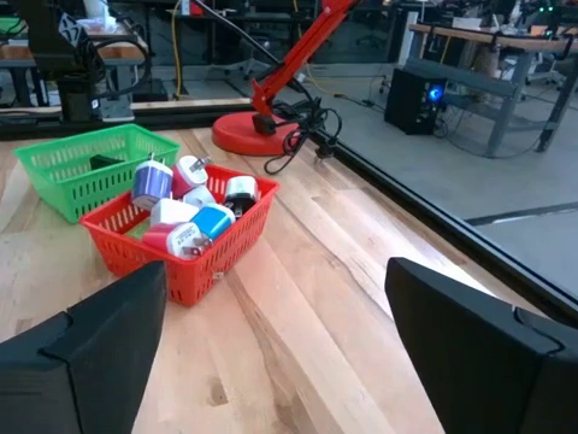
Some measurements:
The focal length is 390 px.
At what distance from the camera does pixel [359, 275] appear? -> 37 cm
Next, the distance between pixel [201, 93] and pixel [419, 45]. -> 204 cm
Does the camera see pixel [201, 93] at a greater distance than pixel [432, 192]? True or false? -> true
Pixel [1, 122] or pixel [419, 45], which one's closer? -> pixel [1, 122]
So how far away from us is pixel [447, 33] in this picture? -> 328 cm
